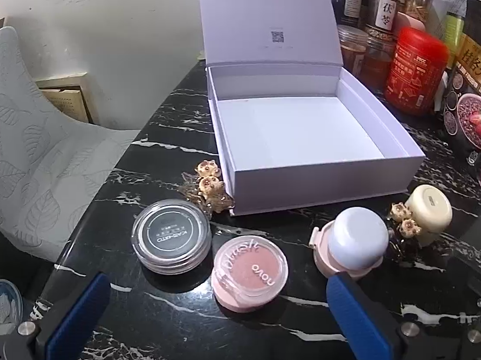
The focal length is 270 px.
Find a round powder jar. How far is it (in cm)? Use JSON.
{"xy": [171, 233], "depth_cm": 21.0}
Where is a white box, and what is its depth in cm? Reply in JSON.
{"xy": [304, 135], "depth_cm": 33.1}
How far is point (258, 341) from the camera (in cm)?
17.9
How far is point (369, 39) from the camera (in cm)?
35.6
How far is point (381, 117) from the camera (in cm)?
29.8
